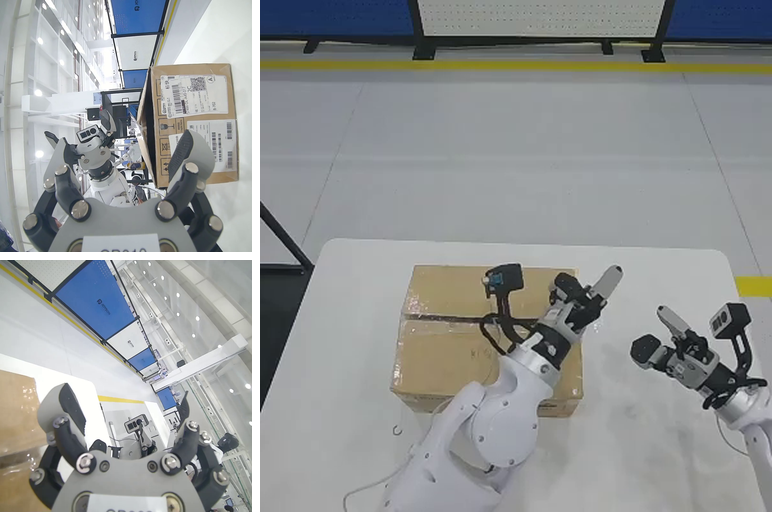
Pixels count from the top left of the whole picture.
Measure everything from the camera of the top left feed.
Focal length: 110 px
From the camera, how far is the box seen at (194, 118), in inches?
The depth is 8.5 in.
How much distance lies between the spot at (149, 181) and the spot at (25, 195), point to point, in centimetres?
It's about 531.0 cm.
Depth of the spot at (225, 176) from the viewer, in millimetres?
Estimated at 210 mm.
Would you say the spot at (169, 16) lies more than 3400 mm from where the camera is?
no
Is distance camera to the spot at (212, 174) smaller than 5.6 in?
no
